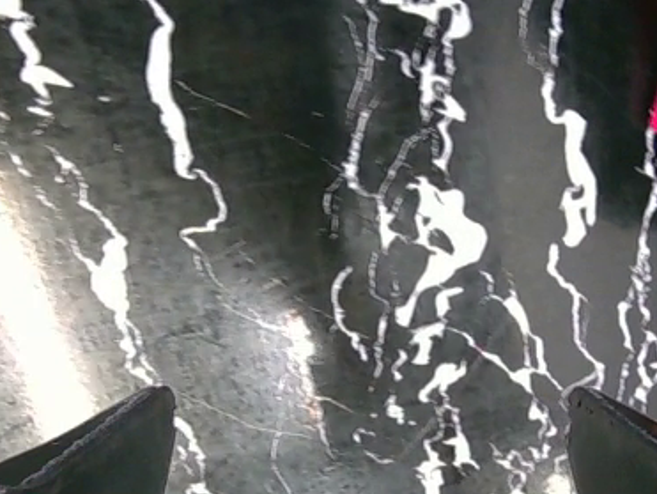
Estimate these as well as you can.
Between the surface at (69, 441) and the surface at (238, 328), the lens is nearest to the surface at (69, 441).
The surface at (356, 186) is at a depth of 10 inches.
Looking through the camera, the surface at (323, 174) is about 10 inches away.
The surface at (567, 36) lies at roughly 10 inches from the camera.
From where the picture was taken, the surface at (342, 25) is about 9 inches away.
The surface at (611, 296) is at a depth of 11 inches.
